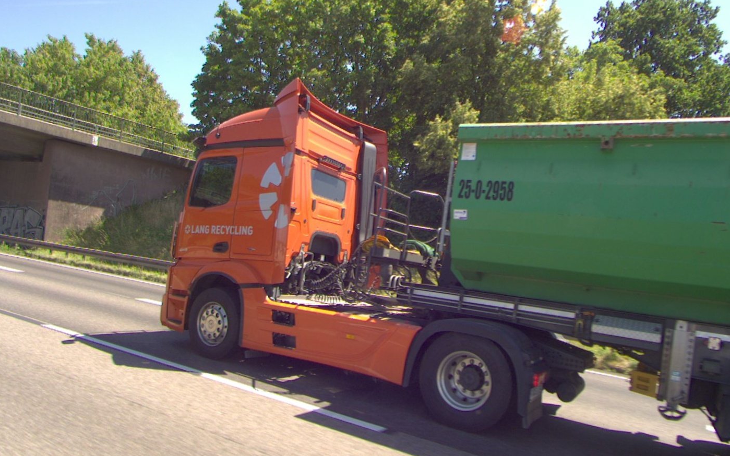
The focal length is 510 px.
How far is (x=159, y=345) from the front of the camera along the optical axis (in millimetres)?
7750

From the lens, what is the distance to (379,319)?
6.72 m

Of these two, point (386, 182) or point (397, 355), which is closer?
point (397, 355)

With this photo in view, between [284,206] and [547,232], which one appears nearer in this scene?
[547,232]

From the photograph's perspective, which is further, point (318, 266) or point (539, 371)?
point (318, 266)

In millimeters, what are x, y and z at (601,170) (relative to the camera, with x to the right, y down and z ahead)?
(2267, -521, 4933)

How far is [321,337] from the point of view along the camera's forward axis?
6.20m

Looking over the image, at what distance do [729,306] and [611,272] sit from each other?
3.69ft

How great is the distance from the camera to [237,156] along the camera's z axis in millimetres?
7775

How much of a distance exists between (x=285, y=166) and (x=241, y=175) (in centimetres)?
87

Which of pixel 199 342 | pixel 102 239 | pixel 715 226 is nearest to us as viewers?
pixel 715 226

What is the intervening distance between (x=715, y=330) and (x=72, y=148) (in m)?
30.8

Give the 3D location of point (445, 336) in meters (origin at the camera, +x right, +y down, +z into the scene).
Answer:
(0.85, 1.11, 5.37)

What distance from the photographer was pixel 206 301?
733cm

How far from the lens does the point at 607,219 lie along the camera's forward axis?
4790mm

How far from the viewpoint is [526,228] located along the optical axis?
5217 millimetres

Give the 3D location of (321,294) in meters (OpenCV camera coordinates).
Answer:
(-0.55, 0.81, 6.52)

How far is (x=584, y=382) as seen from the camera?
484 cm

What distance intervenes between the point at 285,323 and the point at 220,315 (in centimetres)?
125

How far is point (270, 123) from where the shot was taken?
291 inches

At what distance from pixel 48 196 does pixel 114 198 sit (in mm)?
3356

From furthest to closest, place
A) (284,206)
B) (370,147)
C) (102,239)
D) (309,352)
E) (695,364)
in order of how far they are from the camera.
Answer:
(102,239)
(370,147)
(284,206)
(309,352)
(695,364)

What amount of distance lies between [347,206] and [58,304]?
24.3 ft
